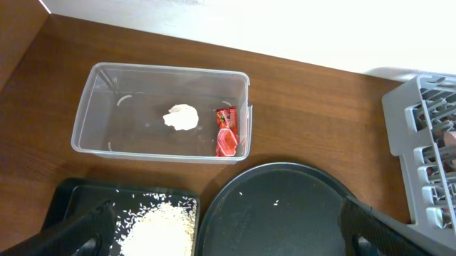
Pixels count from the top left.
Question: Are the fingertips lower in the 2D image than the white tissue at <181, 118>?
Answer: Yes.

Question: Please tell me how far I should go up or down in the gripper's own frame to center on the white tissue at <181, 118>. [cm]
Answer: Down: 12.5 cm.

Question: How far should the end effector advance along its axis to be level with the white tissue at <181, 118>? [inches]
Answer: 15.0 in.

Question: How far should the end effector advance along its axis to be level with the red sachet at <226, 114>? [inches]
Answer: 16.1 in.

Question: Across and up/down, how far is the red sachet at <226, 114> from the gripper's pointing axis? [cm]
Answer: Left: 0.5 cm and down: 12.7 cm.

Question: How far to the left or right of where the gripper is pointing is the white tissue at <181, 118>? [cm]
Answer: Left: 10.2 cm.

